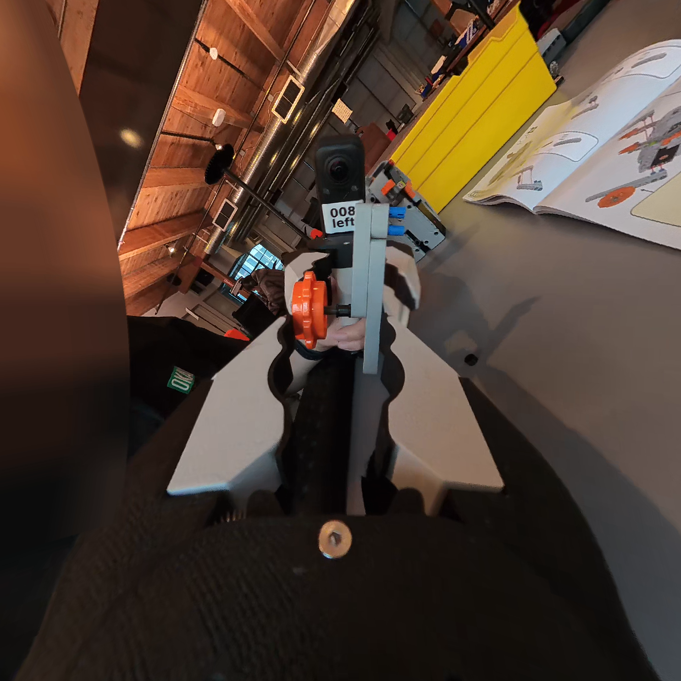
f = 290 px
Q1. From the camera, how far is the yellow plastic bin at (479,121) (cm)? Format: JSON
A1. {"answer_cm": 37.5}

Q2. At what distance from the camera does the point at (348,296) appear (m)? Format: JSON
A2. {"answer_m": 0.266}

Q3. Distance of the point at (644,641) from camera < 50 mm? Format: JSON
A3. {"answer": false}

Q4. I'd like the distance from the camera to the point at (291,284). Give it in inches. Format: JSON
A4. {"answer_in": 7.2}

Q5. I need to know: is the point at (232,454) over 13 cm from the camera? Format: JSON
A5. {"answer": false}

